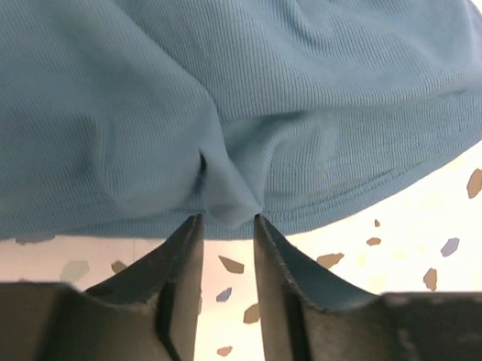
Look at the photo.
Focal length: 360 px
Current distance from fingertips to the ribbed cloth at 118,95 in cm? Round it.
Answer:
8
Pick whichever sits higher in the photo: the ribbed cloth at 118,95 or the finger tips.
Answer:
the ribbed cloth at 118,95
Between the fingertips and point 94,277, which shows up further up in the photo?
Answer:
the fingertips
